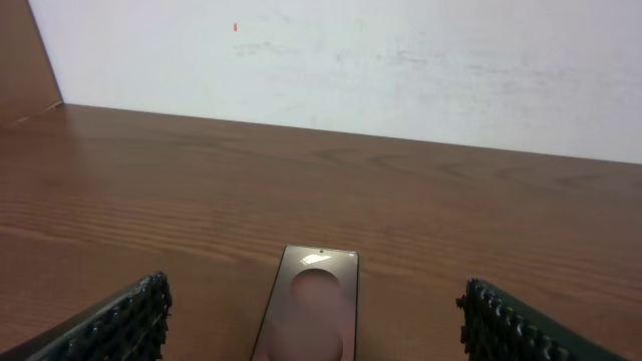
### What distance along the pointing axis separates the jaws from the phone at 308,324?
Close to 4.8 in.

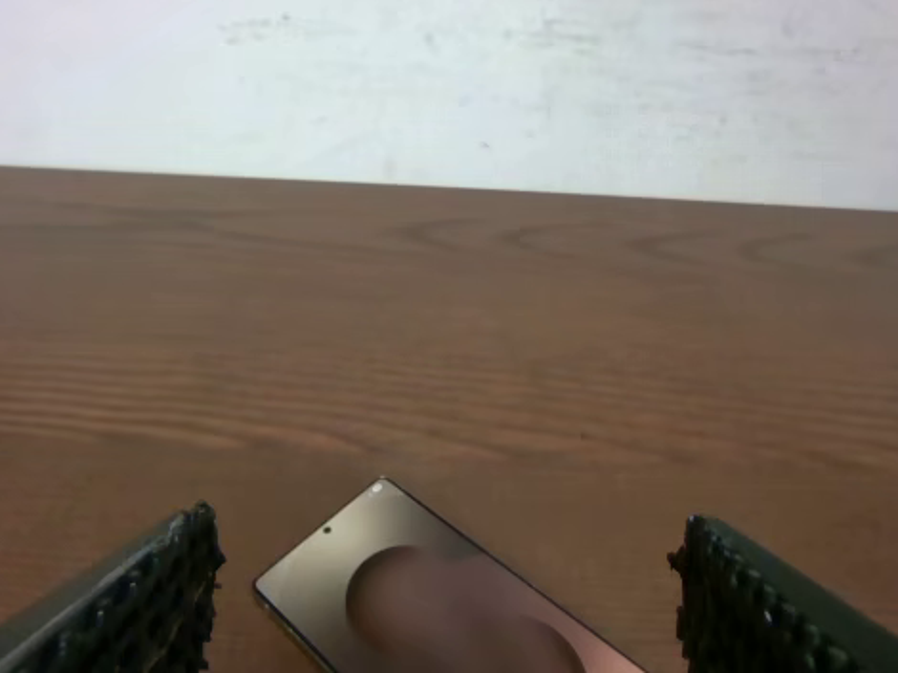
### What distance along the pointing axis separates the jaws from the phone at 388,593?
Close to 4.2 in.

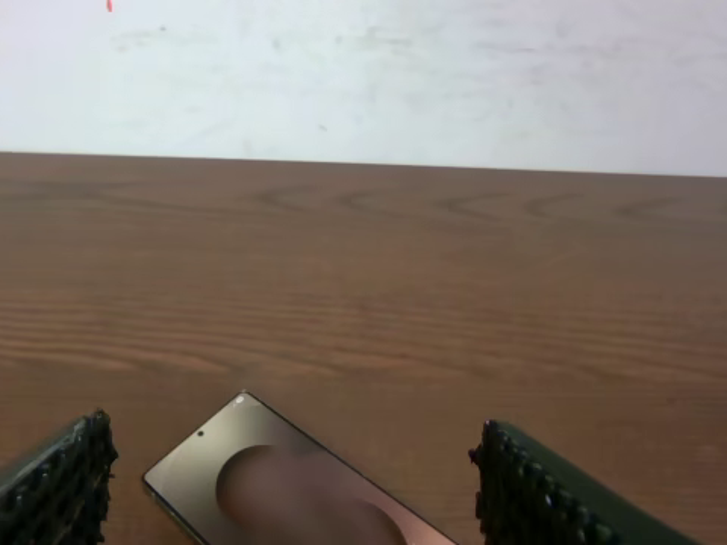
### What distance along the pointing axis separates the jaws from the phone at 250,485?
Close to 4.1 in.

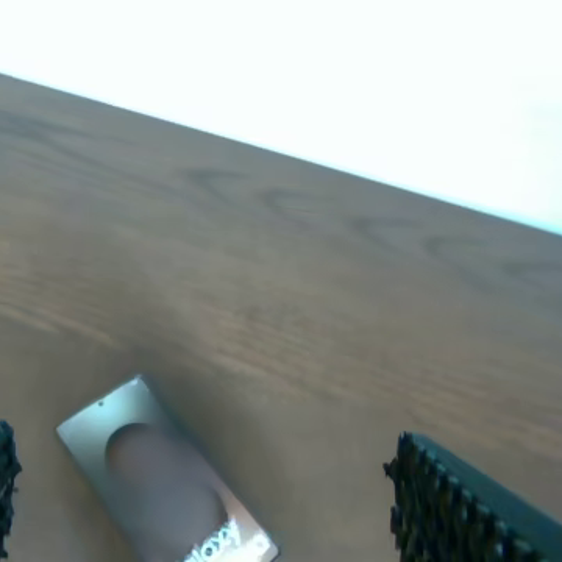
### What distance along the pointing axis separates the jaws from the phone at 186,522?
Close to 6.3 in.

